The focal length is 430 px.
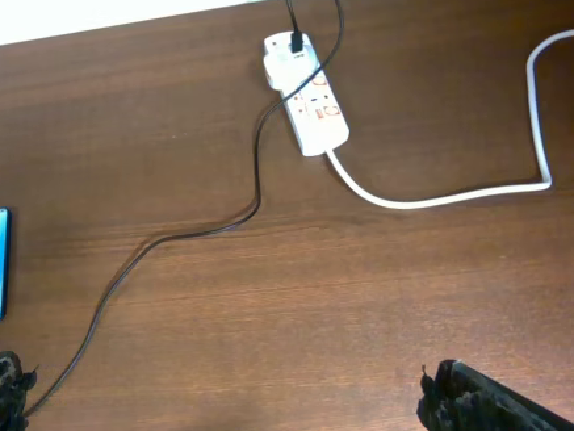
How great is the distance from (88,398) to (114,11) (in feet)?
1.945

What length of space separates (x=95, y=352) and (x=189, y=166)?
0.269m

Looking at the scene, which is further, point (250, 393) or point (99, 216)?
point (99, 216)

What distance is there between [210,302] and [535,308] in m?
0.361

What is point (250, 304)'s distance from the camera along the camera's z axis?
501mm

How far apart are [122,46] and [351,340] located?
575mm

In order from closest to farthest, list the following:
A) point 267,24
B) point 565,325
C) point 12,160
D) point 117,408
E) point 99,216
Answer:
point 117,408 < point 565,325 < point 99,216 < point 12,160 < point 267,24

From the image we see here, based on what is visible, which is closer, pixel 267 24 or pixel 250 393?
pixel 250 393

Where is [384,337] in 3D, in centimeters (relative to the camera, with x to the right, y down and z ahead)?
(10.6, 13.5, 48.7)

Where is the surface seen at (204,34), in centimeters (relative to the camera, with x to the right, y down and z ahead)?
(-13.5, -29.4, 68.4)

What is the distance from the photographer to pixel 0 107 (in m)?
0.634

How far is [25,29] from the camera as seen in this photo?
0.672 metres

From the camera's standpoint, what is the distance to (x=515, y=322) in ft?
1.626

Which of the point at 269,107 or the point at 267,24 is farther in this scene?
the point at 267,24

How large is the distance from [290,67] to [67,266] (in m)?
0.397

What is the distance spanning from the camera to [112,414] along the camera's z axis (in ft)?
1.472

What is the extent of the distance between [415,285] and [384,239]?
6.4 cm

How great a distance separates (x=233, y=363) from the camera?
473mm

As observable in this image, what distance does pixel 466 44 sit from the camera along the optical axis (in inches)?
26.14

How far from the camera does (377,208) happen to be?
0.553m

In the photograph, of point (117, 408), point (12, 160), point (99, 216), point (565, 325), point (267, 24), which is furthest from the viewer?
point (267, 24)

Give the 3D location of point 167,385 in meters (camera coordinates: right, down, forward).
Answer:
(-0.134, 0.191, 0.462)

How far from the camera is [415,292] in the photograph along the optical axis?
50.8cm
